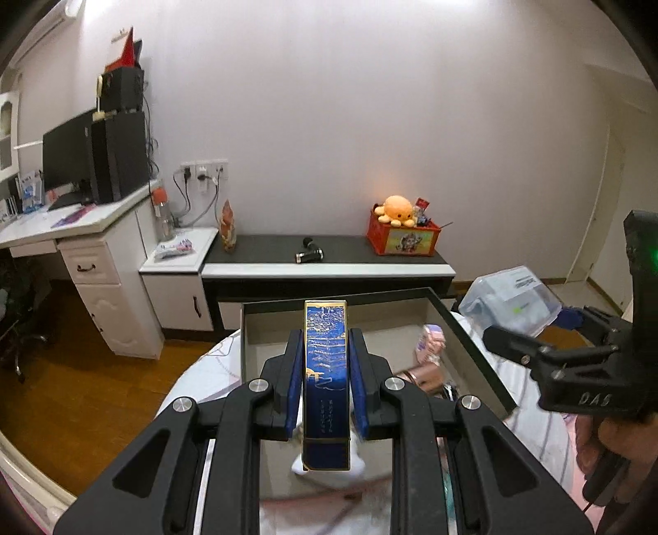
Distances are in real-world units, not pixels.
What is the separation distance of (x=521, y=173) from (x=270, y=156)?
5.404ft

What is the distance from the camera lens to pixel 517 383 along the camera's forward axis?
272mm

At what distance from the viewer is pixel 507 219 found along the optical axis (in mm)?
1455

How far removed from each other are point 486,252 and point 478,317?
5.972 feet

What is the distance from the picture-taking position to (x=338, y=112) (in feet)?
3.313

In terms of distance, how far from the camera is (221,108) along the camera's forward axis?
91.6cm

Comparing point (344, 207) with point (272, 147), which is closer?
point (272, 147)

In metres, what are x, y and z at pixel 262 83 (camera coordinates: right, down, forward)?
(-0.270, -0.839, 0.882)

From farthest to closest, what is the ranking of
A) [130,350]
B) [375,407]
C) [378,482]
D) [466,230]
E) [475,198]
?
[466,230]
[475,198]
[130,350]
[378,482]
[375,407]

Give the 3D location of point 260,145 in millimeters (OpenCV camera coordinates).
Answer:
(-286, -581, 1049)

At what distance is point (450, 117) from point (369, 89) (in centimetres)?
48.0

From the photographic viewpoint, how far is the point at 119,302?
77.9cm

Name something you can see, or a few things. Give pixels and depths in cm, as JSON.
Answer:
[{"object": "orange plush octopus", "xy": [397, 210], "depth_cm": 110.8}, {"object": "orange crate", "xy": [403, 240], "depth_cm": 118.1}, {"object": "slim blue box", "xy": [326, 371], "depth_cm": 9.8}, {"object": "low dark-topped cabinet", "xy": [329, 263], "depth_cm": 109.6}, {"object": "tray", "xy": [469, 347], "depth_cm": 28.3}]

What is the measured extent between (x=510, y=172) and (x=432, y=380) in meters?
1.704

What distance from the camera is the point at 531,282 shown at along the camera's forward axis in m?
0.156

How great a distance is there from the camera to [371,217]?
1290 millimetres

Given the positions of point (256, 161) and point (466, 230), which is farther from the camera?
point (466, 230)

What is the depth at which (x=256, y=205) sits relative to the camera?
120.3 cm
